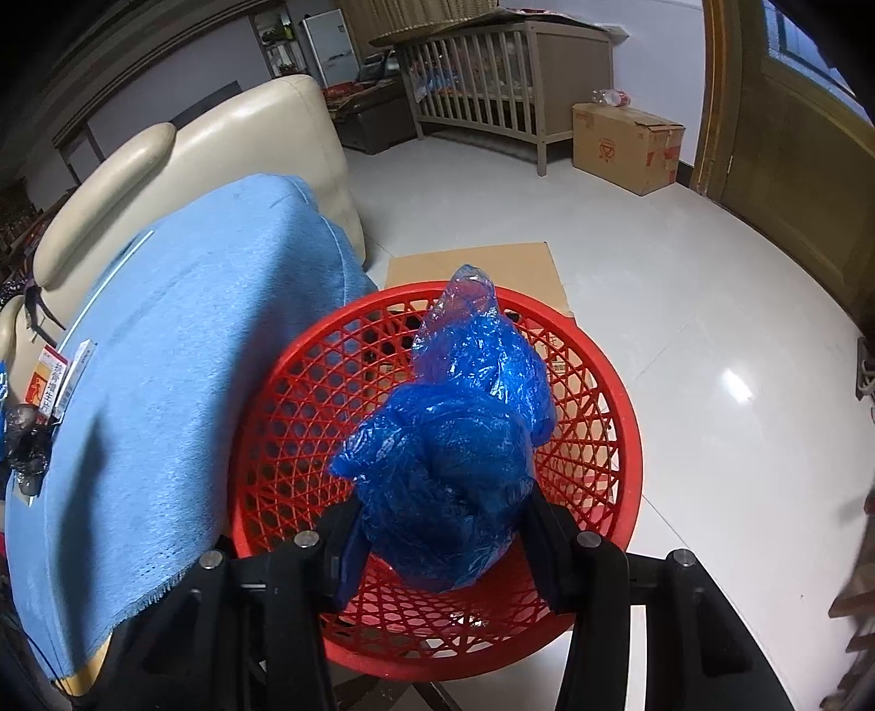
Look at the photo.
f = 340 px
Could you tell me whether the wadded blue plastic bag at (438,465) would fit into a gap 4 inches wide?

yes

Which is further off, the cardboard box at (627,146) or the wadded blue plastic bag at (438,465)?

the cardboard box

